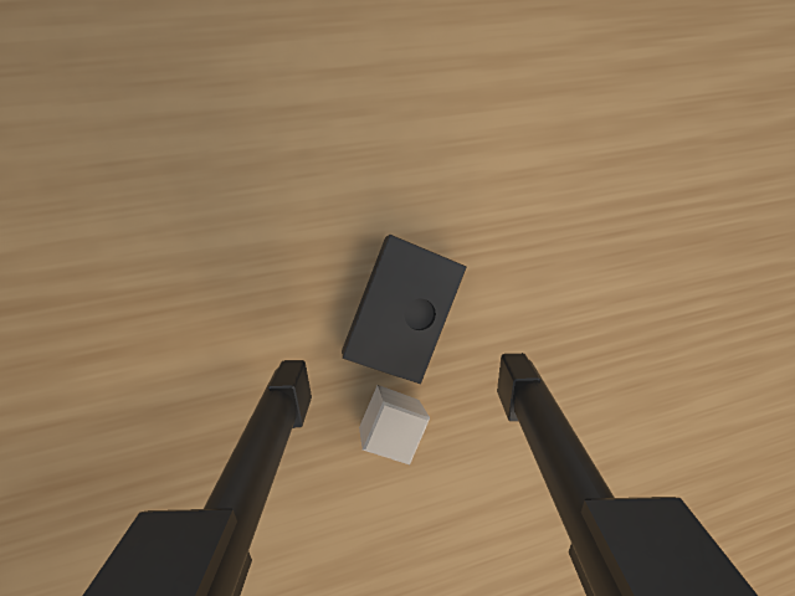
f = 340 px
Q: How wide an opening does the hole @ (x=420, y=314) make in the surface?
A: 1.5 centimetres
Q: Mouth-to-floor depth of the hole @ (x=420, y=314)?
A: 0.4 centimetres
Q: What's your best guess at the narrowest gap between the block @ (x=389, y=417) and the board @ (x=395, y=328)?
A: 1.1 centimetres
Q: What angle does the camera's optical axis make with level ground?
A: 79°
